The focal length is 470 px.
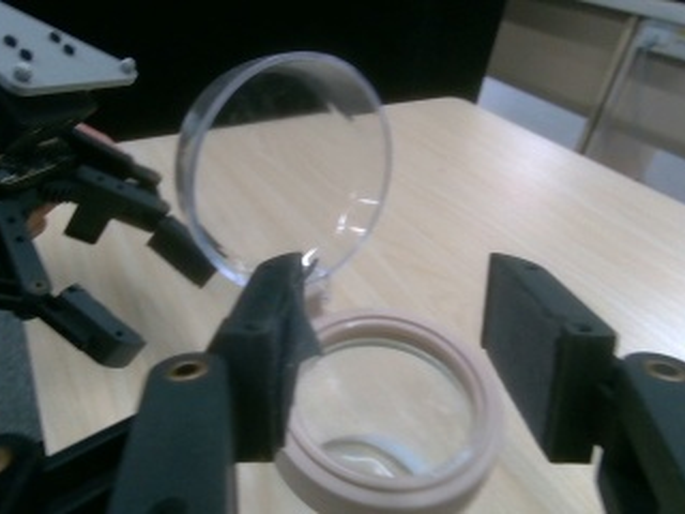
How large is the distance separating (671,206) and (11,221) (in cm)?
56.2

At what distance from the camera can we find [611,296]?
1.148 ft

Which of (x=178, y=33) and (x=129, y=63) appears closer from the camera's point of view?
(x=129, y=63)

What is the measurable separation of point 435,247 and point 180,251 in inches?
8.17

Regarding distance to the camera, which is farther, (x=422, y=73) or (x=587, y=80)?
(x=587, y=80)

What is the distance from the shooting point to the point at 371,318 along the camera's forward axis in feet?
0.582

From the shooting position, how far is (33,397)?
3.077 feet

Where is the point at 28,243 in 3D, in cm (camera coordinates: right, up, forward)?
(-13.1, 0.6, 19.6)

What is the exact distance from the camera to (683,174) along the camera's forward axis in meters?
1.441

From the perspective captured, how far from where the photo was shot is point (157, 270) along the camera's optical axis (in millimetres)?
327

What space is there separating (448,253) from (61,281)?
0.929ft

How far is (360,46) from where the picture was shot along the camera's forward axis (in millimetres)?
1084

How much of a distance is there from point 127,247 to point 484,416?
0.950 feet

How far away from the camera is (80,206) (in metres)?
0.243

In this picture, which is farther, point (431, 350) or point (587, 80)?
point (587, 80)

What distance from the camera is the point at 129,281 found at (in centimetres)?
31.6

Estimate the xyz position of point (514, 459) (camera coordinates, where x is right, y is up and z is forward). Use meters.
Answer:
(0.090, -0.105, 0.238)

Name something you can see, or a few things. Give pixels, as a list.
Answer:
- clear lid (281,163)
